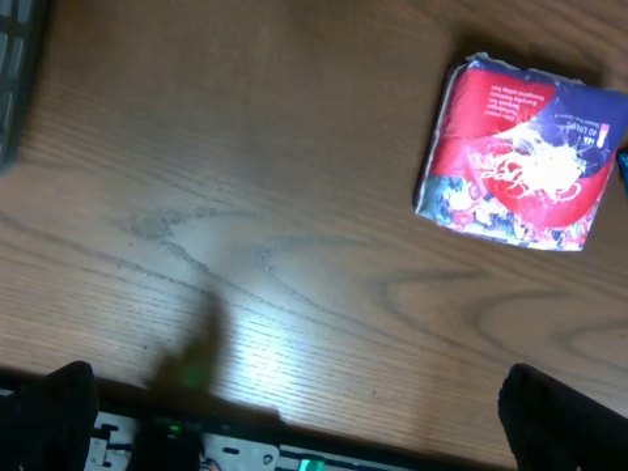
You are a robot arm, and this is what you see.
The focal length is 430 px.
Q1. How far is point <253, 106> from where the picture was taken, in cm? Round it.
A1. Roughly 34 cm.

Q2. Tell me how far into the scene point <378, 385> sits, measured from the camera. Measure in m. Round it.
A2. Depth: 0.42 m.

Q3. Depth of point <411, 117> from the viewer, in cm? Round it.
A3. Depth: 35 cm.

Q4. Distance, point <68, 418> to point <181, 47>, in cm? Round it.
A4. They're about 31 cm apart.

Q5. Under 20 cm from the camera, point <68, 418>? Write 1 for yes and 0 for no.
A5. 1

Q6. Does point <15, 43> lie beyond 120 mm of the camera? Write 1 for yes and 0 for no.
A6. 1

